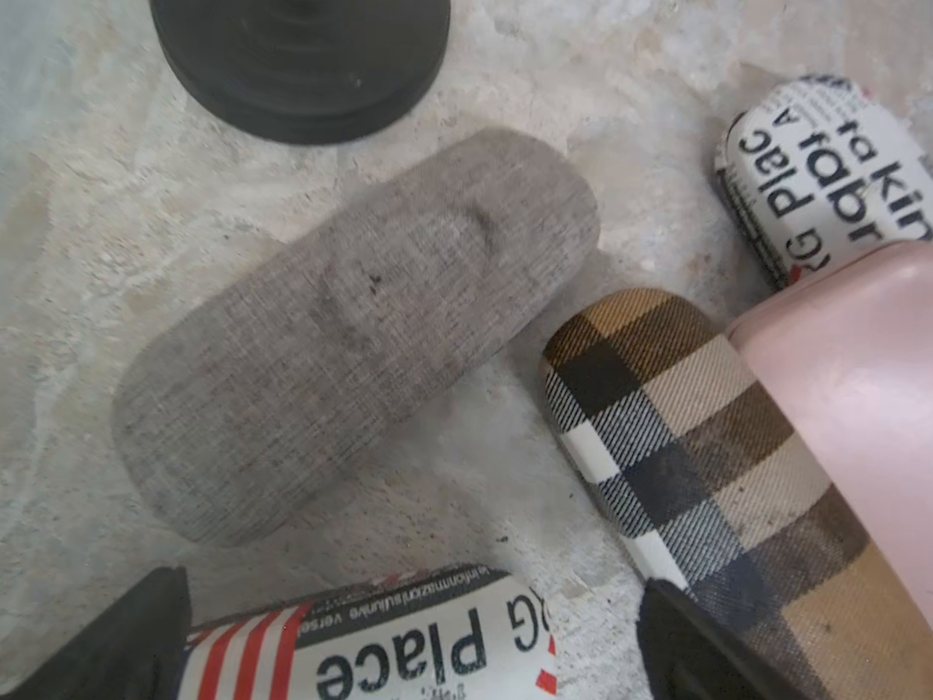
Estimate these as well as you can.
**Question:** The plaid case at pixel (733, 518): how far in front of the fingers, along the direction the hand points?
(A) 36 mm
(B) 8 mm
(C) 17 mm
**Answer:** A

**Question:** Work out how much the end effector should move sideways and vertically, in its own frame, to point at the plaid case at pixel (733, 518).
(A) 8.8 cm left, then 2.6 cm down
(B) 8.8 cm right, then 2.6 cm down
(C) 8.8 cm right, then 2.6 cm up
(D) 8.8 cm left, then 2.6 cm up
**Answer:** B

